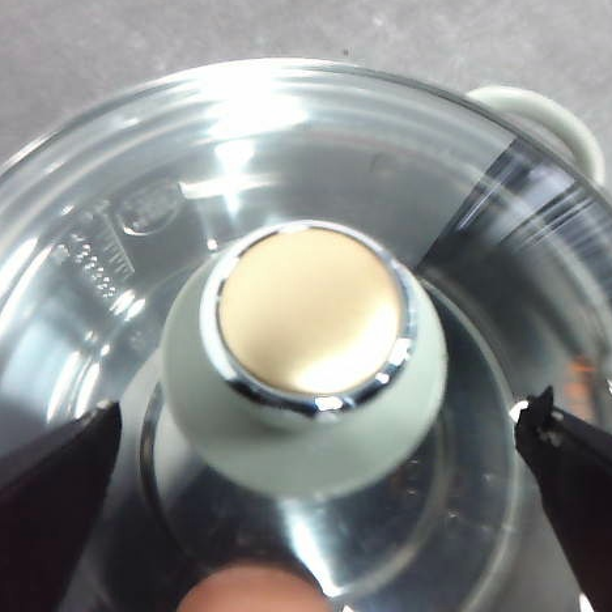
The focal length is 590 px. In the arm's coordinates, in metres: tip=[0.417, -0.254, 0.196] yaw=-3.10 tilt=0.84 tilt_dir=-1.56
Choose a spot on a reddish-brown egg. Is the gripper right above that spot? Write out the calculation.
Reddish-brown egg: at (249, 593)
Going straight down, the gripper lands at: (321, 418)
Error right in the picture ≈ -0.022 m
Error up in the picture ≈ -0.032 m
Picture right, in the arm's axes = (cos(yaw), sin(yaw)) = (cos(-3.10), sin(-3.10)) = (-0.999, -0.042)
Picture up, in the arm's axes = (-sin(yaw), cos(yaw)) = (0.042, -0.999)
Move = error right · picture right + error up · picture up = -0.022 · (-0.999, -0.042) + (-0.032) · (0.042, -0.999) = (0.021, 0.033) m
Target = tip + move = (0.417, -0.254) + (0.021, 0.033) = (0.438, -0.221) m
Length of the move = √(0.021² + 0.033²) = 0.039 m
Lined up (within 0.02 m)? 0.039 ≥ 0.02, so no
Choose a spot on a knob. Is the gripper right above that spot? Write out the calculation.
Knob: at (310, 313)
Going straight down, the gripper lands at: (321, 418)
Error right in the picture ≈ -0.003 m
Error up in the picture ≈ 0.021 m
Picture right, in the arm's axes = (cos(yaw), sin(yaw)) = (cos(-3.10), sin(-3.10)) = (-0.999, -0.042)
Picture up, in the arm's axes = (-sin(yaw), cos(yaw)) = (0.042, -0.999)
Move = error right · picture right + error up · picture up = -0.003 · (-0.999, -0.042) + 0.021 · (0.042, -0.999) = (0.004, -0.021) m
Target = tip + move = (0.417, -0.254) + (0.004, -0.021) = (0.421, -0.275) m
Length of the move = √(0.004² + (-0.021)²) = 0.021 m
Lined up (within 0.02 m)? 0.021 ≥ 0.02, so no
